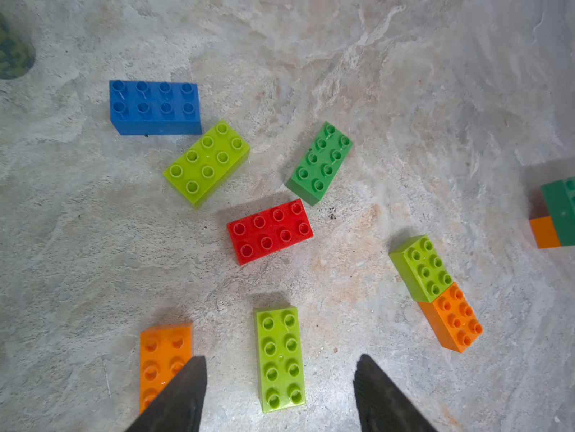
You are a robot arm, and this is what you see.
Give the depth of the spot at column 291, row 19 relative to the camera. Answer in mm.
254mm
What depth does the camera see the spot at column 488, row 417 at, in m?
0.215m
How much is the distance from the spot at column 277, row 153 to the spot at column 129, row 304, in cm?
16.0cm
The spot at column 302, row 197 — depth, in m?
0.214m
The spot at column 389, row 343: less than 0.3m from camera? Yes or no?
yes
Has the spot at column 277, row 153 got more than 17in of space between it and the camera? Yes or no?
no
